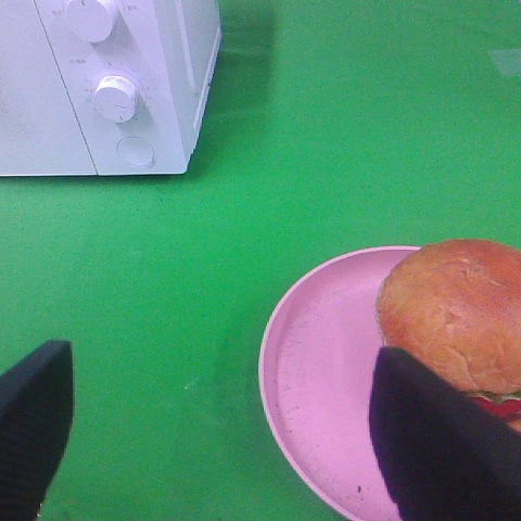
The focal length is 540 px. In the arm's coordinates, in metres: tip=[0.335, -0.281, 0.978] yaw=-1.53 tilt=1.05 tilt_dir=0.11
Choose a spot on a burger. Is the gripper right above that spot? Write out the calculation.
Burger: at (473, 315)
Where the gripper would land: below the picture
Error right in the picture ≈ 0.120 m
Error up in the picture ≈ 0.101 m
Picture right, in the arm's axes = (cos(yaw), sin(yaw)) = (cos(-1.53), sin(-1.53)) = (0.041, -0.999)
Picture up, in the arm's axes = (-sin(yaw), cos(yaw)) = (0.999, 0.041)
Move = error right × picture right + error up × picture up = 0.120 × (0.041, -0.999) + 0.101 × (0.999, 0.041) = (0.106, -0.116) m
Target = tip + move = (0.335, -0.281) + (0.106, -0.116) = (0.441, -0.397) m
Length of the move = √(0.106² + (-0.116)²) = 0.157 m
Lined up (within 0.02 m)? 0.157 ≥ 0.02, so no
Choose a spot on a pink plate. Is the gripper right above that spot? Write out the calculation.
Pink plate: at (313, 369)
Where the gripper would land: below the picture
Error right in the picture ≈ 0.039 m
Error up in the picture ≈ 0.119 m
Picture right, in the arm's axes = (cos(yaw), sin(yaw)) = (cos(-1.53), sin(-1.53)) = (0.041, -0.999)
Picture up, in the arm's axes = (-sin(yaw), cos(yaw)) = (0.999, 0.041)
Move = error right × picture right + error up × picture up = 0.039 × (0.041, -0.999) + 0.119 × (0.999, 0.041) = (0.120, -0.034) m
Target = tip + move = (0.335, -0.281) + (0.120, -0.034) = (0.455, -0.315) m
Length of the move = √(0.120² + (-0.034)²) = 0.125 m
Lined up (within 0.02 m)? 0.125 ≥ 0.02, so no
